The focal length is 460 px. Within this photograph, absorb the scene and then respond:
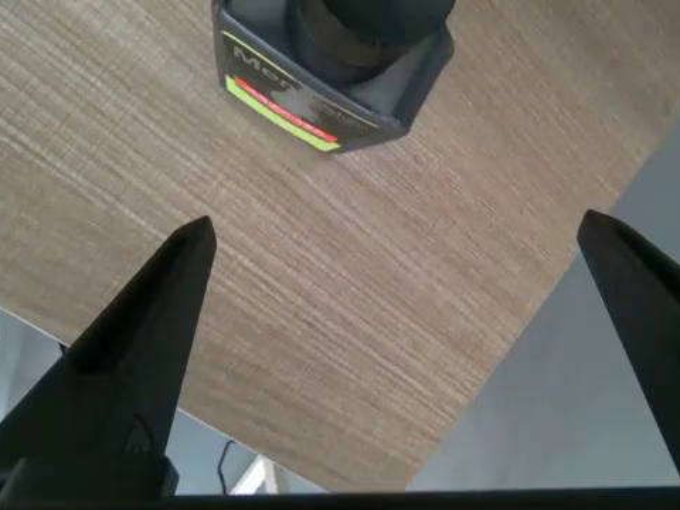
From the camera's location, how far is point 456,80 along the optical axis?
23.1cm

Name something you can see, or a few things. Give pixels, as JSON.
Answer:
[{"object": "bottle", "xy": [332, 64]}]

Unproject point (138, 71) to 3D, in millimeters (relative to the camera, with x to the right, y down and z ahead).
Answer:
(-84, -77, 195)

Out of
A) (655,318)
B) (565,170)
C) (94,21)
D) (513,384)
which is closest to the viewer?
(655,318)

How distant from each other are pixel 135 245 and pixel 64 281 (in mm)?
32

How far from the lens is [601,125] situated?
10.07 inches

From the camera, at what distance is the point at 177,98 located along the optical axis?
0.200 metres

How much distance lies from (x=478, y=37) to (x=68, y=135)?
0.195m

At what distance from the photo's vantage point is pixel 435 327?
249 millimetres

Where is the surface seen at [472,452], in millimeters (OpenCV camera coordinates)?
(330, 490, 1130)

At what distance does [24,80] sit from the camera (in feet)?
0.609

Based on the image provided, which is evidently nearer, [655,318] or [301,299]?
[655,318]

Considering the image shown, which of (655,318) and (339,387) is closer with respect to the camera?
(655,318)

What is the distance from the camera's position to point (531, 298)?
0.263 m

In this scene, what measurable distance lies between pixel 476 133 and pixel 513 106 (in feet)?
0.086

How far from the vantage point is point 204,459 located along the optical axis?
3.250 ft

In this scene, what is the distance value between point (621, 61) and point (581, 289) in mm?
1063

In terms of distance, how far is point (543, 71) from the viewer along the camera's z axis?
9.53 inches
